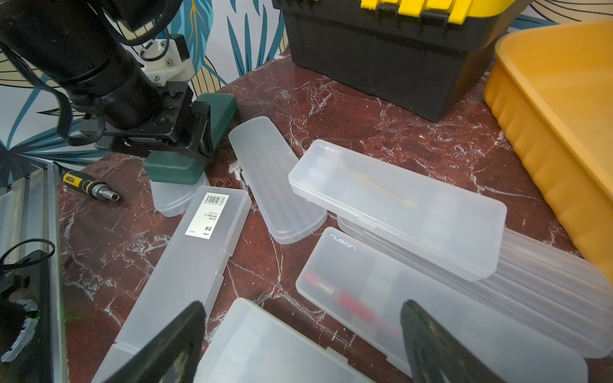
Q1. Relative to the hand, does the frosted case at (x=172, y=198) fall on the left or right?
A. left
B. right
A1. A

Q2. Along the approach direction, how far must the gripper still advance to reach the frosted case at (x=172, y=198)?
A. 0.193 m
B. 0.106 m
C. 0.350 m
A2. A

